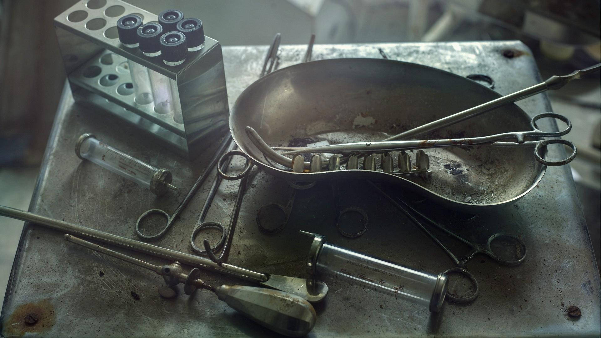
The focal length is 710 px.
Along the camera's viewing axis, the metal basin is 59.4 cm out.
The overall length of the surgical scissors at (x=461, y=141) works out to 20.6 cm.
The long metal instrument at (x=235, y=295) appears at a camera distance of 45.2 cm.
